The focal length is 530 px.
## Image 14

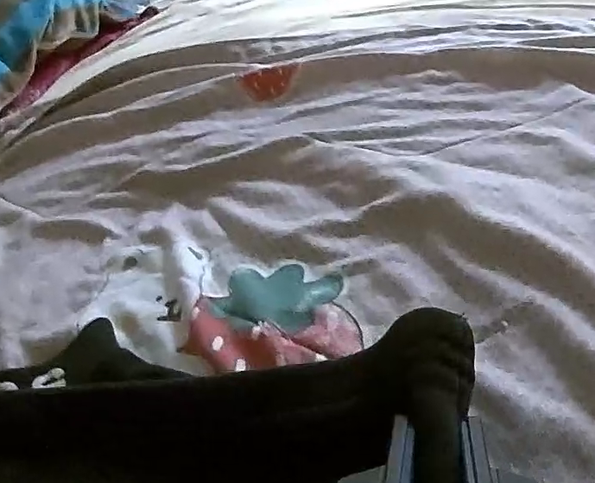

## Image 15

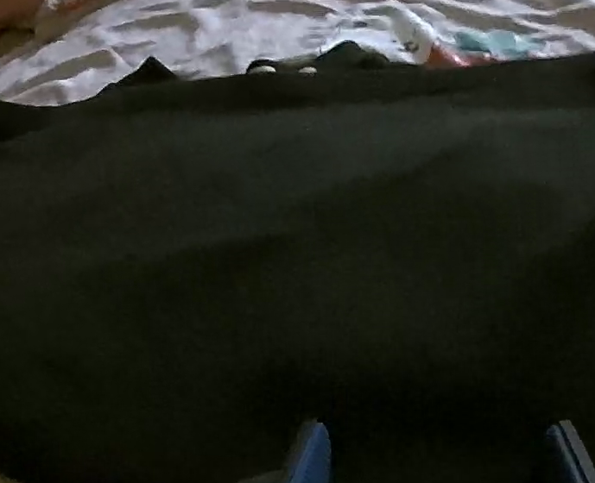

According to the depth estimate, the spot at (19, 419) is 0.152 m from the camera.
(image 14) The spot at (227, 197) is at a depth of 0.293 m.
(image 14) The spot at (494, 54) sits 0.323 m from the camera.
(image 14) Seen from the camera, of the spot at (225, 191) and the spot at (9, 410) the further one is the spot at (225, 191).
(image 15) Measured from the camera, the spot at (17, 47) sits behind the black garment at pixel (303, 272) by 0.442 m.
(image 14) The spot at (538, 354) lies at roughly 0.155 m from the camera.
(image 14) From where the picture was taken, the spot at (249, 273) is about 0.236 m away.
